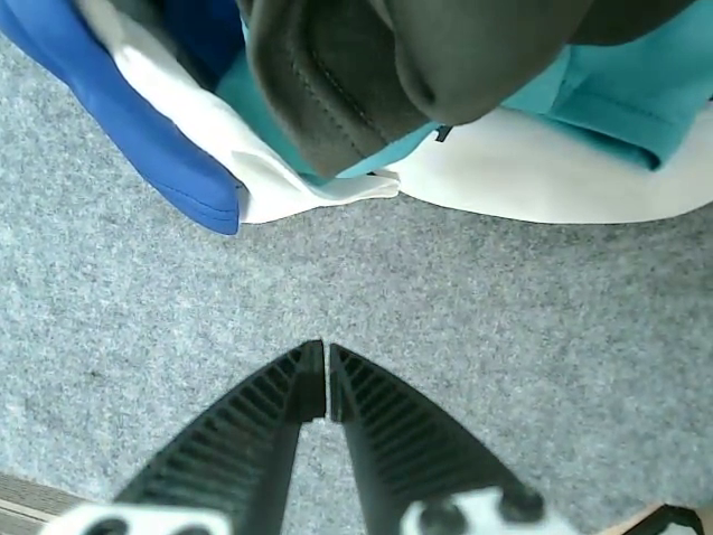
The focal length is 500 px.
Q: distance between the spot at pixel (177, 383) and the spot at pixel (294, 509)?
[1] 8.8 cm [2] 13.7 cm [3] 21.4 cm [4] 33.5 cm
[1] 8.8 cm
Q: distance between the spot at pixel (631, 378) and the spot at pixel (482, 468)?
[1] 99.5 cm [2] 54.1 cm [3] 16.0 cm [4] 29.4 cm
[3] 16.0 cm
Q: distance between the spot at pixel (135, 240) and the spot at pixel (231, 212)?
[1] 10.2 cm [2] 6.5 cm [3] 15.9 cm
[2] 6.5 cm
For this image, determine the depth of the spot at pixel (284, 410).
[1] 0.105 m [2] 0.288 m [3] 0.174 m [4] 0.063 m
[1] 0.105 m
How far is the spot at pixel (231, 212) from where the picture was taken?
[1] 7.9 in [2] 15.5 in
[1] 7.9 in
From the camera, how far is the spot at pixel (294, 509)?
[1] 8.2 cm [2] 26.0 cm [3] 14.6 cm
[2] 26.0 cm
